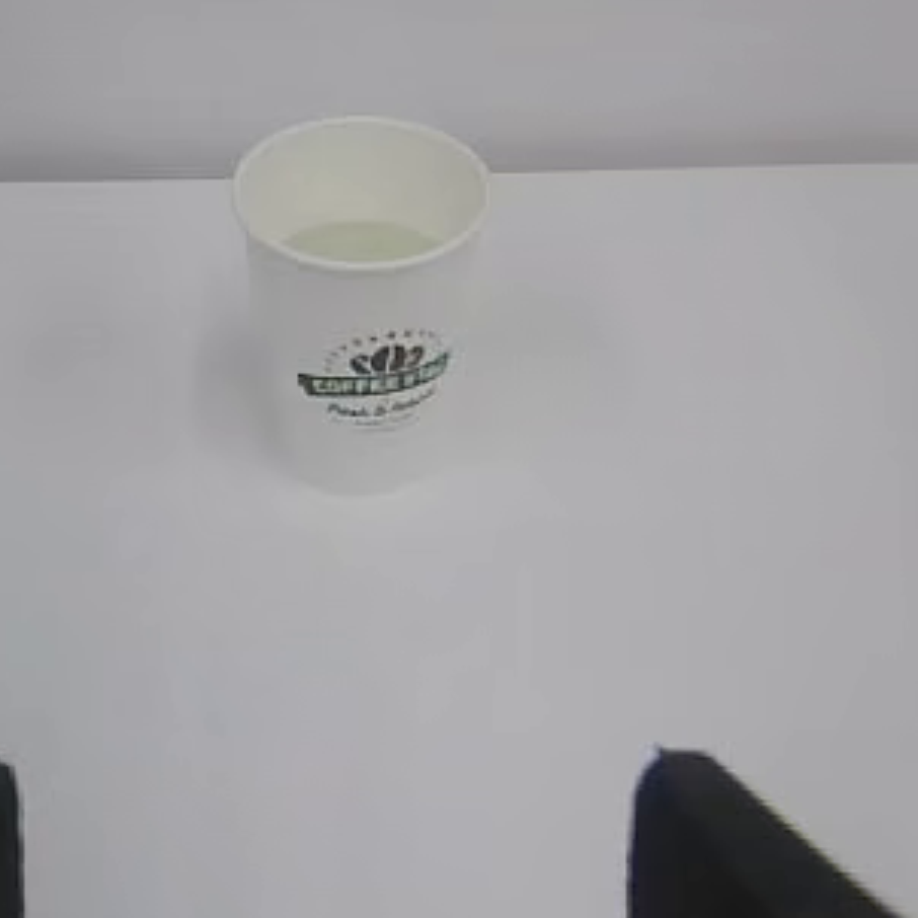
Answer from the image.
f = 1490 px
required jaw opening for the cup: 7.1 cm
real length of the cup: 13.2 cm
